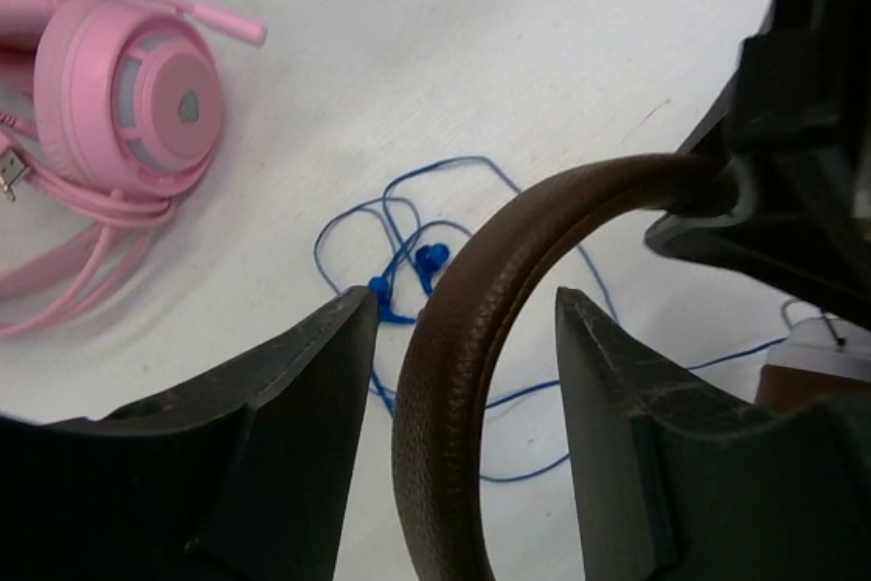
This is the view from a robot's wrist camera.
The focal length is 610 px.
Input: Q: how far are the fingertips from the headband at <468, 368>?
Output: Measured at the fingertips, my distance to the headband at <468, 368> is 4.0 cm.
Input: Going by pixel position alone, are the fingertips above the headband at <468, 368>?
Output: Yes.
